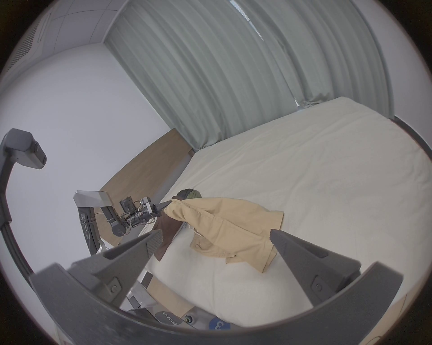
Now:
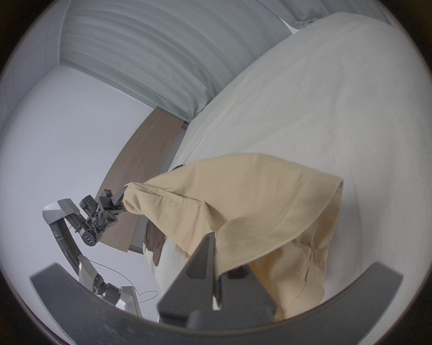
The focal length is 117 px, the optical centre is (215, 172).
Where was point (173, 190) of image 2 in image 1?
[207, 210]
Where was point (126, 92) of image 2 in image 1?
[152, 105]
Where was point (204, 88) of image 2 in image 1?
[218, 131]
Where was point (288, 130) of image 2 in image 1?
[269, 194]
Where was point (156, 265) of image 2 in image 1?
[159, 260]
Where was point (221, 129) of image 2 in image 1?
[230, 175]
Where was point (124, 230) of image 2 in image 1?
hidden
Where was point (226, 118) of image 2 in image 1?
[234, 168]
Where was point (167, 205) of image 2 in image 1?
[204, 218]
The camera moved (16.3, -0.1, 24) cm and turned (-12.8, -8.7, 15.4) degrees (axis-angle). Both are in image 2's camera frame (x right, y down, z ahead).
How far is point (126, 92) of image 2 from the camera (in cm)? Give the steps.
Same point in image 1: (152, 105)
Lens distortion: too large to triangulate
Depth: about 103.6 cm
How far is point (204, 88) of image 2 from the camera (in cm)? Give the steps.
Same point in image 1: (218, 131)
Lens distortion: too large to triangulate
Depth: about 99.4 cm
